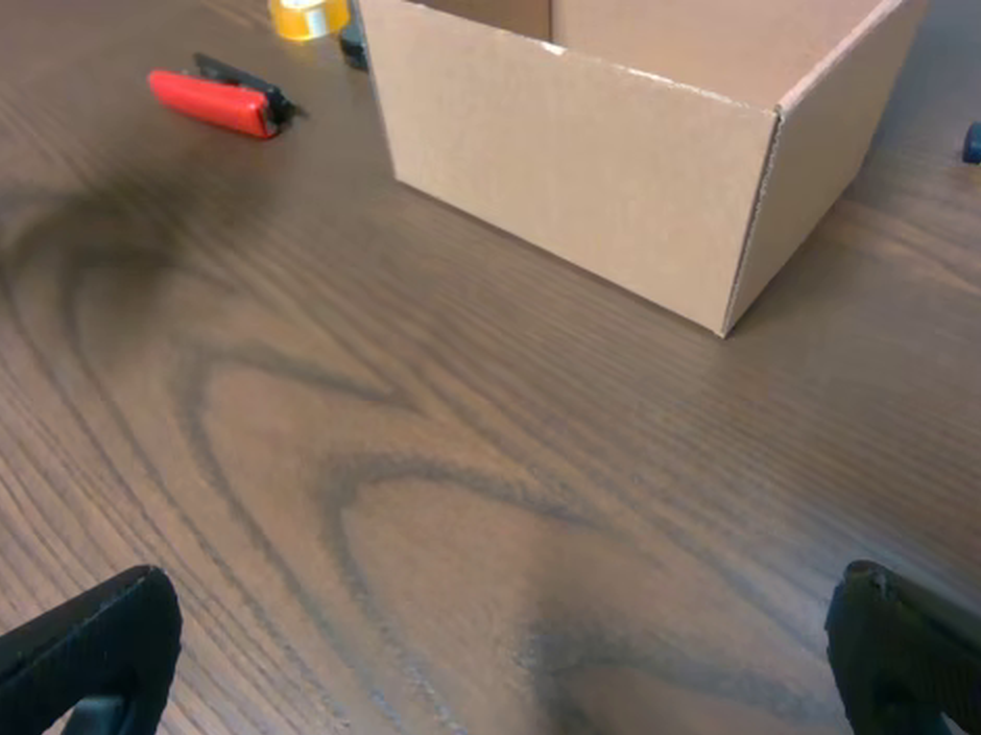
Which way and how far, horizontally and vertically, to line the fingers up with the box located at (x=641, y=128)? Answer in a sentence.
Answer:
To aim the arm at the box, jog it 1.9 inches to the right and 2.0 inches up.
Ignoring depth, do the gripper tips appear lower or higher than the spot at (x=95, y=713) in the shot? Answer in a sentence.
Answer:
In the shot, the gripper tips appear higher than the spot at (x=95, y=713).
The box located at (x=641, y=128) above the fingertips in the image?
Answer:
Yes.
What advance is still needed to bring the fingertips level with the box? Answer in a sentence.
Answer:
Only counting the approach direction, the box is forward of the fingertip plane by 6.8 inches.
